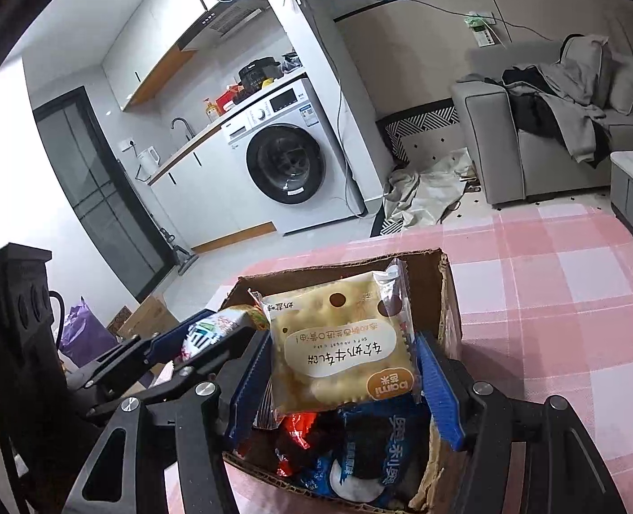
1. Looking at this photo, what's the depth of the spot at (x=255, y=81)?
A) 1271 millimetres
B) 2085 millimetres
B)
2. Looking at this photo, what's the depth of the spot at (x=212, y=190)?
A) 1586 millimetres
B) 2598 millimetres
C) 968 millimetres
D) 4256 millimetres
B)
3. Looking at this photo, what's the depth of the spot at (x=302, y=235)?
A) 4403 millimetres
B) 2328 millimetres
B)
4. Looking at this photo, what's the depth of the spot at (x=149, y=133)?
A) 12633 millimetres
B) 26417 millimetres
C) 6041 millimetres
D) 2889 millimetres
D)
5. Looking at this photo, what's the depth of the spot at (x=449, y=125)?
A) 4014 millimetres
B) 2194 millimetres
B)
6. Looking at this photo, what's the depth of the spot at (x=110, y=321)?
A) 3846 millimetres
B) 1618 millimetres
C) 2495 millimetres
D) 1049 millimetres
B)
